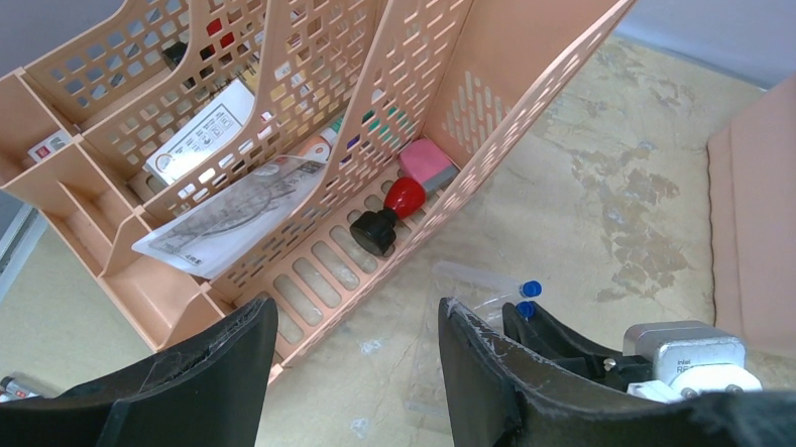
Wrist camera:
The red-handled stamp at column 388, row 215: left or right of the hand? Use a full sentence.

Relative to my fingers, the red-handled stamp at column 388, row 215 is on my right.

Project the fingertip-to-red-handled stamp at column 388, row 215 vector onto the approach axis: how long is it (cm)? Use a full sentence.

In the pointing direction, the distance still to close between the jaws and the red-handled stamp at column 388, row 215 is 20.7cm.

